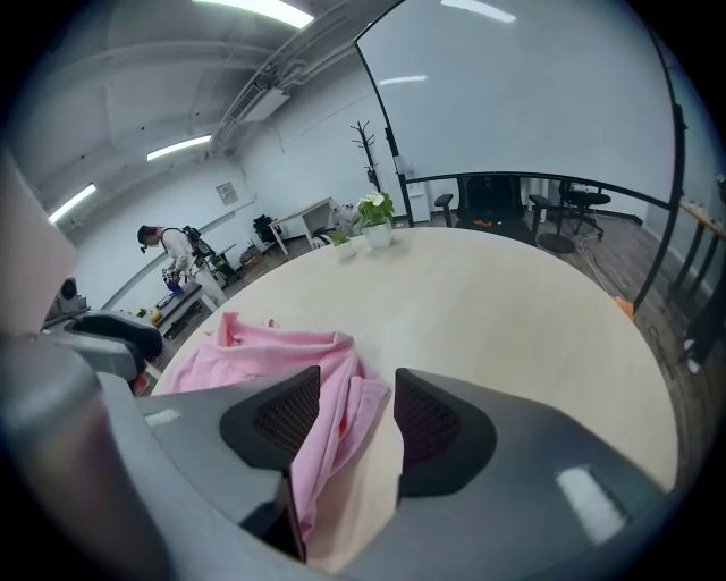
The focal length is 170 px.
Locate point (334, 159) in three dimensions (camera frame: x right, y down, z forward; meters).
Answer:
(-0.449, -2.216, 2.606)

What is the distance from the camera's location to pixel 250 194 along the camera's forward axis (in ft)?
13.033

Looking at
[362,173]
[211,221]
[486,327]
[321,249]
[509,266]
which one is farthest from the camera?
[211,221]

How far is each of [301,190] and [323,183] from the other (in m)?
0.651

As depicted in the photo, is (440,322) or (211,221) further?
(211,221)

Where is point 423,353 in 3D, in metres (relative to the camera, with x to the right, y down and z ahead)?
(0.075, 0.080, 0.186)

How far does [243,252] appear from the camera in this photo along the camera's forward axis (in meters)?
4.024

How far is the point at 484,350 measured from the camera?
160mm

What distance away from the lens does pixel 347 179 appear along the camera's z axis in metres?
2.748

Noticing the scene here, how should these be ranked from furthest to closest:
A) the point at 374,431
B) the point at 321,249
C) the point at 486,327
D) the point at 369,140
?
the point at 369,140 > the point at 321,249 > the point at 486,327 > the point at 374,431

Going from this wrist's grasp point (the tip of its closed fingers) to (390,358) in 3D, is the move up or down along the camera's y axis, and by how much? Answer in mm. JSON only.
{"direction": "down", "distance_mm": 35}

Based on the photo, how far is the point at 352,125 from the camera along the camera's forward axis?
2.098m

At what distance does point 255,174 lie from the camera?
3531 mm

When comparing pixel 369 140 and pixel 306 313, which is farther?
pixel 369 140

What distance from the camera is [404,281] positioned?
30.8 centimetres

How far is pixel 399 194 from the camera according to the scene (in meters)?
2.507

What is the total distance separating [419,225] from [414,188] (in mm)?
545

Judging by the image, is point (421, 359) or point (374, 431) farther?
point (421, 359)

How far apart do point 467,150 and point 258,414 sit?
901mm

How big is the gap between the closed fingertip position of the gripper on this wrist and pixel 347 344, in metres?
0.079

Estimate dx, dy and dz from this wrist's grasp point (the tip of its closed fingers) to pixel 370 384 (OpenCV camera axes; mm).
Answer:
(18, 46, 51)

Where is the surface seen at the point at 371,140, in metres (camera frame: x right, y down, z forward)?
(0.179, -2.204, 2.142)

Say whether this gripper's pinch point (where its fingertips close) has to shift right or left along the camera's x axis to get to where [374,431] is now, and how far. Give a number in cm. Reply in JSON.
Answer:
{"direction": "right", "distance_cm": 2.1}

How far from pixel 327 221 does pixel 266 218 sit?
2012mm

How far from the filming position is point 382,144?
6.962 feet

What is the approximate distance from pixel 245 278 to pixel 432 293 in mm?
3980

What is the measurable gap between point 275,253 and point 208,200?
7.152ft
